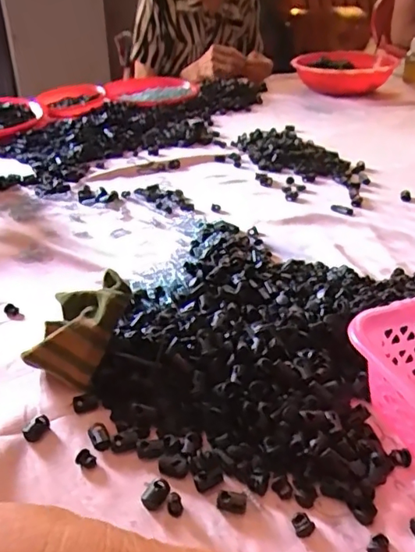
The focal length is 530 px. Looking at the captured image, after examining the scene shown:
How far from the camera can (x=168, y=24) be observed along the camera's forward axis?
4.592ft

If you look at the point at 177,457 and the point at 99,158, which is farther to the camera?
the point at 99,158

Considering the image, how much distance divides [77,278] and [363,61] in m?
1.114

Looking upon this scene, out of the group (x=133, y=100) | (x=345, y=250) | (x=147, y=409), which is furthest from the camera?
(x=133, y=100)

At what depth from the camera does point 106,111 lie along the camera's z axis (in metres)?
1.019

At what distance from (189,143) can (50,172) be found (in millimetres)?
262

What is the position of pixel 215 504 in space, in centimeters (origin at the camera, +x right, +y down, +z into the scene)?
(0.5, 15.3, 35.4)

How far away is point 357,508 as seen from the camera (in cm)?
34.6

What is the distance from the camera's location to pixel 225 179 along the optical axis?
0.828 metres

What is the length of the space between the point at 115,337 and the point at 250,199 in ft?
1.213

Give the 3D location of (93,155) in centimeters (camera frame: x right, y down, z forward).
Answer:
(-19.4, -20.5, 88.5)

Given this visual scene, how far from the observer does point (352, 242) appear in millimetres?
651

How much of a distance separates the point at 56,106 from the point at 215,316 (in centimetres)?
80.3

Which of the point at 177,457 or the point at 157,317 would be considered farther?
the point at 157,317

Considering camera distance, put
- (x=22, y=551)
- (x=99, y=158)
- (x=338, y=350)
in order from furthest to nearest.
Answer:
(x=99, y=158) → (x=338, y=350) → (x=22, y=551)

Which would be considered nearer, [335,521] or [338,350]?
[335,521]

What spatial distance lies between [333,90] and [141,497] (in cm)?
107.3

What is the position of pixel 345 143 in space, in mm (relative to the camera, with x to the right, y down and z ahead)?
(244, -235, 942)

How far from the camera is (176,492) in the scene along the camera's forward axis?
1.154 feet

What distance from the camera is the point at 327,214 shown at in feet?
2.346

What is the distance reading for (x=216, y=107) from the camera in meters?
1.136

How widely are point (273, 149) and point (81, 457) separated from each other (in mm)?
648

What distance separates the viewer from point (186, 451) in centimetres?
38.2
